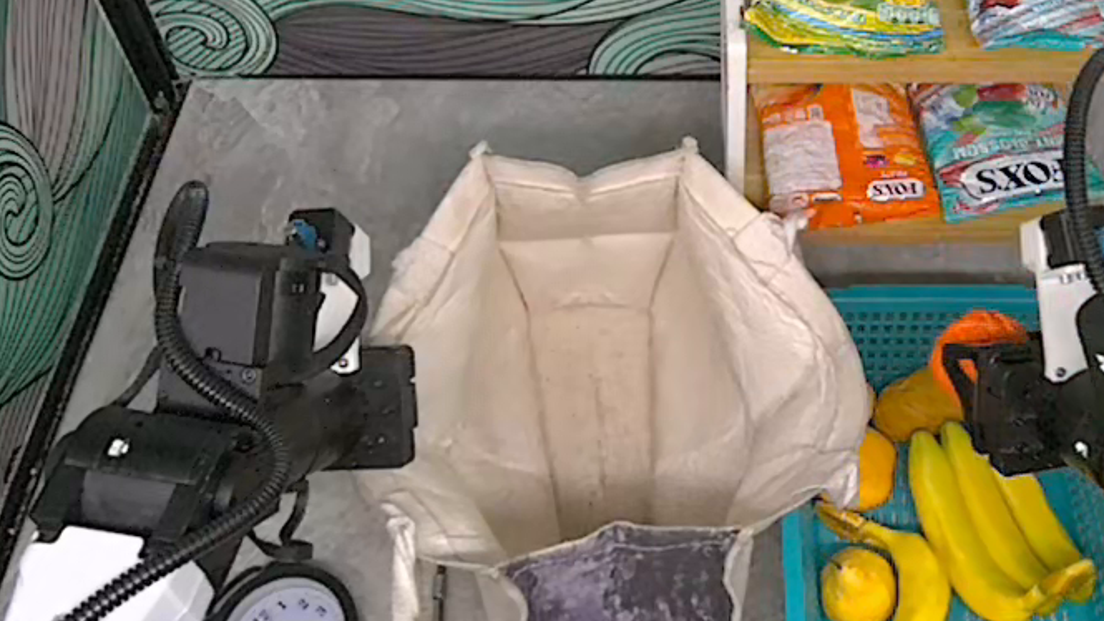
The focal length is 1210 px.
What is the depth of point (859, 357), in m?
0.771
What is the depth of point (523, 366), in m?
0.998
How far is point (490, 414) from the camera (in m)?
0.951
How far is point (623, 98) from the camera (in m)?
1.235
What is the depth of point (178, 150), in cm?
118.3
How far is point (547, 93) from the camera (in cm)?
123.8
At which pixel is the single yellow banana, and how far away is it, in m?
(922, 605), 0.832 m
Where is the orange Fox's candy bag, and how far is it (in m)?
(842, 156), 0.925 m
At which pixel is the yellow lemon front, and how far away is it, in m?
(859, 588), 0.845 m
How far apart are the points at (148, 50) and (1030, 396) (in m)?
0.945
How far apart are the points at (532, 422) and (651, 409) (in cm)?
9.8
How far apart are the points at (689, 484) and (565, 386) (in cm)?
14.9
